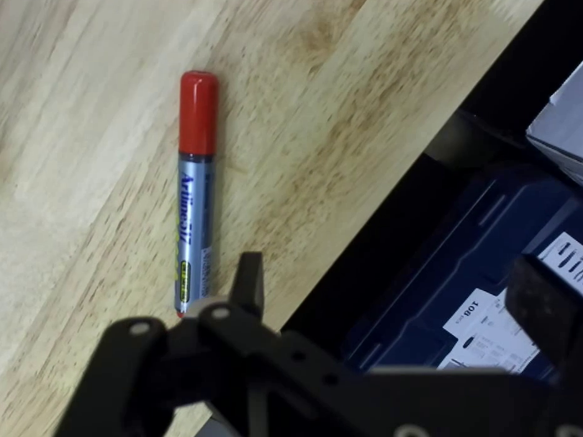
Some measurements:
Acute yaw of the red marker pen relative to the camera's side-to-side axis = 83°
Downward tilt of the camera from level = 66°
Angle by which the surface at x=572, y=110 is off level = 89°
